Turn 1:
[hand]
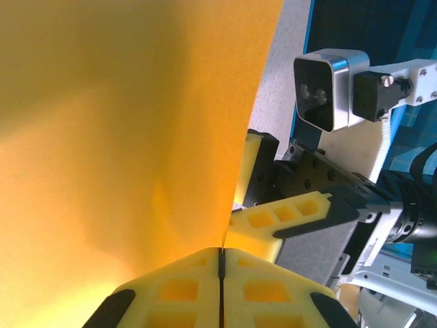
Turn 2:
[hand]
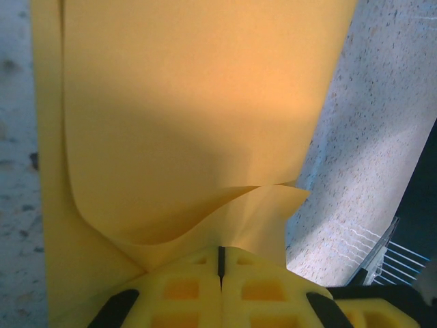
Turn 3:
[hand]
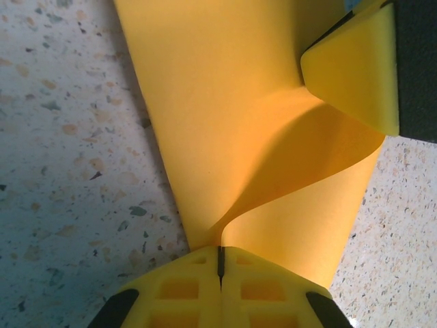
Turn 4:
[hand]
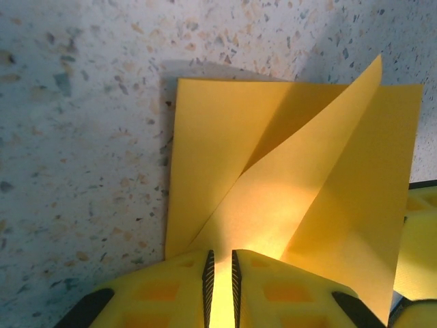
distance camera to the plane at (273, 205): 9.9cm
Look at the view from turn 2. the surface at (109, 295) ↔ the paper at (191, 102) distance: 5.2cm
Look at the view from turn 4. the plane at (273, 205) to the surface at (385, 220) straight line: 4.0cm
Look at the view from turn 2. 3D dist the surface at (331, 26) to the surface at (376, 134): 13.1cm
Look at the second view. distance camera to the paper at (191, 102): 6.4cm
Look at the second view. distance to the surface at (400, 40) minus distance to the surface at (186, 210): 8.3cm
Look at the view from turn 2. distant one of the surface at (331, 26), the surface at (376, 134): the surface at (376, 134)
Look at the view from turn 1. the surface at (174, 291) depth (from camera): 7.1cm
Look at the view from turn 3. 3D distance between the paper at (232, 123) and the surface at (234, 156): 1.1cm
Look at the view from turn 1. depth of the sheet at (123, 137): 12.9cm
